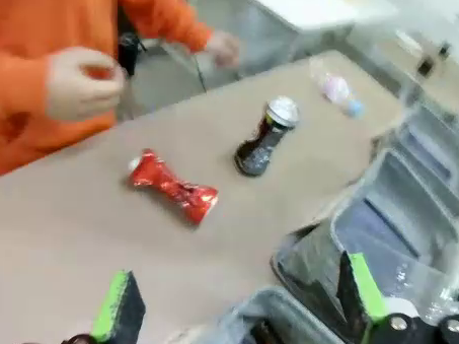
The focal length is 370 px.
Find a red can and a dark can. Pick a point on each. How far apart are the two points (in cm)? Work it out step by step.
Red can: pixel (172, 189), depth ≈ 46.8 cm
Dark can: pixel (265, 135), depth ≈ 52.4 cm
Offset across the image ≈ 14.6 cm
Depth offset = 52.4 - 46.8 = 5.6 cm
Total distance = √(offset across the image² + depth offset²) = √(14.6² + 5.6²) = 15.6 cm
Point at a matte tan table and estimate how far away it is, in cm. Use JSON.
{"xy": [30, 229], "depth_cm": 40.1}
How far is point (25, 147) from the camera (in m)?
0.485
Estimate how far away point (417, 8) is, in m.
2.670
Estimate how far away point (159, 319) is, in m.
0.390
